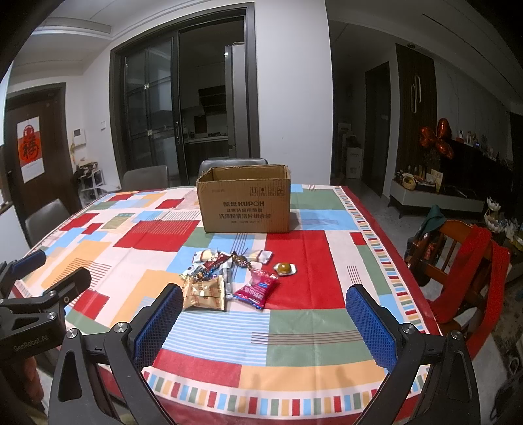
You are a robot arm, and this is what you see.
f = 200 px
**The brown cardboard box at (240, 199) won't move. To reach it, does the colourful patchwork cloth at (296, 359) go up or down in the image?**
Up

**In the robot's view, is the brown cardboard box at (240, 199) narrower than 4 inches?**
No

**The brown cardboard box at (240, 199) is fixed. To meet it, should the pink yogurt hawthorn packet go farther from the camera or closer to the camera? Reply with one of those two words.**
Farther

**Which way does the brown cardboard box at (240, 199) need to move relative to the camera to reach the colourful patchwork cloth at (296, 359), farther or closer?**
Closer

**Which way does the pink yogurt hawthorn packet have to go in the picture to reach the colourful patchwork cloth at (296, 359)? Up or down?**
Down

